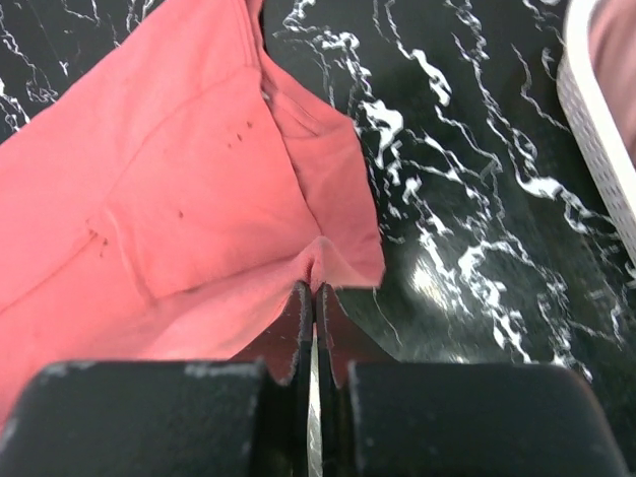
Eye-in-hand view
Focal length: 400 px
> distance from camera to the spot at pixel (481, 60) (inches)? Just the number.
12.8
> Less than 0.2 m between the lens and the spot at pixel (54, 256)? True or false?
false
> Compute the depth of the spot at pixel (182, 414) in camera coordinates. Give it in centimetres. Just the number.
3.2
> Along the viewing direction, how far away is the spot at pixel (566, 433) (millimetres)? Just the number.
30
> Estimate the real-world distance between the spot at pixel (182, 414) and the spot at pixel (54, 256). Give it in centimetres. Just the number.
45.5
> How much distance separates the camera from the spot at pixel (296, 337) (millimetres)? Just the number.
94
